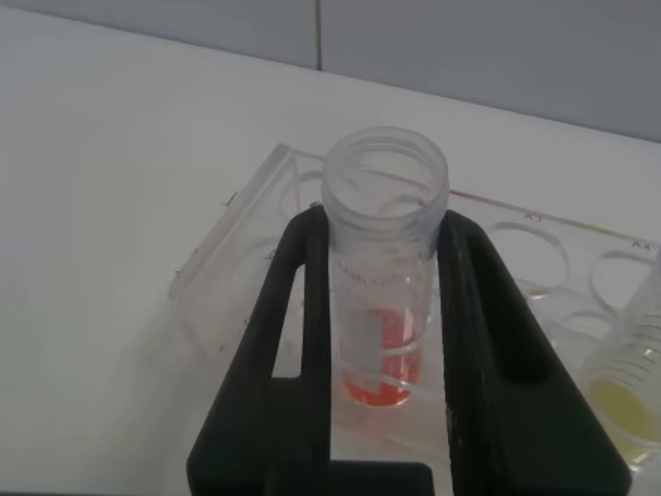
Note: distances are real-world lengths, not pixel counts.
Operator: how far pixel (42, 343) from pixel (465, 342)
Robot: Approximately 21.1 cm.
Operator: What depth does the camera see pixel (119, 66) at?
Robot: Approximately 40.0 cm.
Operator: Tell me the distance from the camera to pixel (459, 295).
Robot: Approximately 9.9 cm.
